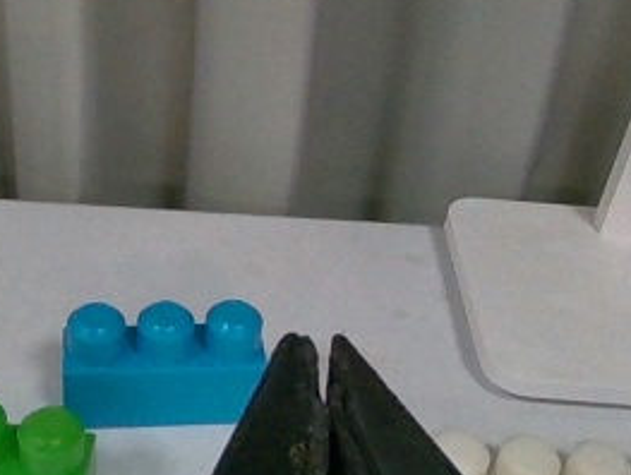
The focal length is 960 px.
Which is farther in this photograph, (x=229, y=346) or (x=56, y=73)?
(x=56, y=73)

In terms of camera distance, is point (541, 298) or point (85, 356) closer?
point (85, 356)

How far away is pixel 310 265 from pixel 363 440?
1.737 feet

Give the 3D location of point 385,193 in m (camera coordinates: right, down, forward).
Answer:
(0.050, -0.034, 0.719)

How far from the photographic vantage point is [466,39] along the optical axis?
24.50 inches

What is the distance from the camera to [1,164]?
69.2cm

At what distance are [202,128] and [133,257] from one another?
0.359 feet

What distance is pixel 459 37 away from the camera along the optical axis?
0.622m

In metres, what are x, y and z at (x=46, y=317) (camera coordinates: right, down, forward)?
(-0.152, 0.045, 0.533)

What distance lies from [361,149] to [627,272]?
7.86 inches

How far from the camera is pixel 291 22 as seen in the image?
598 mm

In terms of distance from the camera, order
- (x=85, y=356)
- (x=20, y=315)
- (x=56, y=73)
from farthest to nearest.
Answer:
(x=56, y=73)
(x=20, y=315)
(x=85, y=356)

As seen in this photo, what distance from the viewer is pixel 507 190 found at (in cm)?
68.8

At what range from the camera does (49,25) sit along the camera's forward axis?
0.588m

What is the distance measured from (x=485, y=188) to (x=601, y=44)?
4.84 inches

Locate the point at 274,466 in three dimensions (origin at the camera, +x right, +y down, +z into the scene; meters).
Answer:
(-0.003, 0.018, 0.077)

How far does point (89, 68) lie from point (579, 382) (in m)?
0.352

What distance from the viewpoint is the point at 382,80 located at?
66.9 centimetres

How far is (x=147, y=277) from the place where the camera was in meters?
0.579

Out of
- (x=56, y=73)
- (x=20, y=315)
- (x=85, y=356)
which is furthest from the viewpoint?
(x=56, y=73)

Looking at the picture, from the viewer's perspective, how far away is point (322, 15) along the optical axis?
0.616 meters

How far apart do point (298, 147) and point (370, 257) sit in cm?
9.3

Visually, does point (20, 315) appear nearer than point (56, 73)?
Yes
